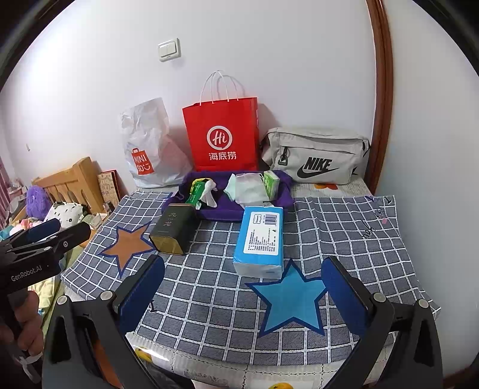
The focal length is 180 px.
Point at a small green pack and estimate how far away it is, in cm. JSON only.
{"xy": [271, 182], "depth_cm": 49.6}
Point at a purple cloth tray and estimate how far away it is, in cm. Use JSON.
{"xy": [221, 212], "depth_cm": 46.2}
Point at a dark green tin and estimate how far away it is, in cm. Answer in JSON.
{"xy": [174, 229], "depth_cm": 38.5}
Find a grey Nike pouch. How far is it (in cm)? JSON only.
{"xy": [317, 156], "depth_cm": 54.1}
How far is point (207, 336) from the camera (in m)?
0.253
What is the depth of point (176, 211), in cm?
43.5
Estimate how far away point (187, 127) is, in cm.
56.5
